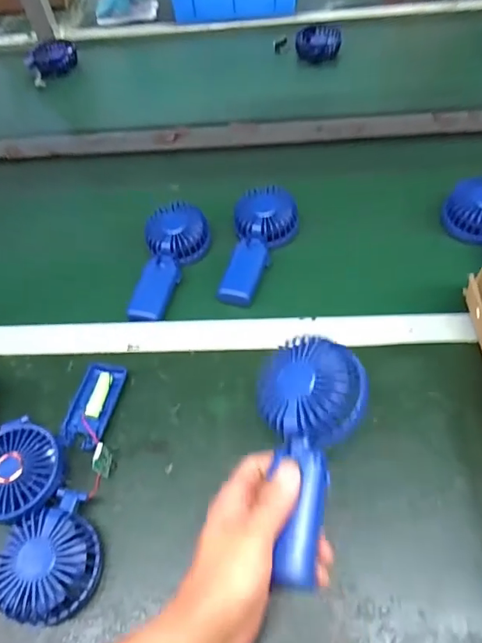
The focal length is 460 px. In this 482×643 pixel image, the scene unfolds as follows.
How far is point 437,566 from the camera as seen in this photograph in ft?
1.272

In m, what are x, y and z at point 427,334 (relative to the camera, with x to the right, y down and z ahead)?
(0.212, 0.014, 0.528)

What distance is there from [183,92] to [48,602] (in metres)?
0.983

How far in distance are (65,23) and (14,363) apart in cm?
93.7

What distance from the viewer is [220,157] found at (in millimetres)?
971

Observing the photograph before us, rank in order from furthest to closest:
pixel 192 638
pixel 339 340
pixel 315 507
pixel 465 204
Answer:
1. pixel 465 204
2. pixel 339 340
3. pixel 315 507
4. pixel 192 638

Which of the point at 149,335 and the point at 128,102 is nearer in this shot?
the point at 149,335

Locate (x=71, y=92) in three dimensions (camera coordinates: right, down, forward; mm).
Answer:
(-361, -486, 990)

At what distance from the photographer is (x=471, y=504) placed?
1.351 ft

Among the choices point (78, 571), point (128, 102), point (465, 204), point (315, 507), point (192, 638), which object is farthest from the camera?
point (128, 102)

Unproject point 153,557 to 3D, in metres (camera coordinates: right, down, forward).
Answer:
(-0.078, 0.211, 0.416)

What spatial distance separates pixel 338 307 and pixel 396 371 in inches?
22.71

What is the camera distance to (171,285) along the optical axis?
0.597 metres

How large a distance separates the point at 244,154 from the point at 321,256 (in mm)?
278

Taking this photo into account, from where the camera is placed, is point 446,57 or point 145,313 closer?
point 145,313

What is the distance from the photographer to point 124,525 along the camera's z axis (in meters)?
0.432

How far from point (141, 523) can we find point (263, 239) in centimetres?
37.0

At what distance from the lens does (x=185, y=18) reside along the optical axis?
101.3 centimetres

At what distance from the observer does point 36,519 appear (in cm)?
40.2

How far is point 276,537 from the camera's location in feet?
1.034

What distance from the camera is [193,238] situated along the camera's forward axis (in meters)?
0.617

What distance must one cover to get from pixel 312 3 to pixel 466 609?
1.672m
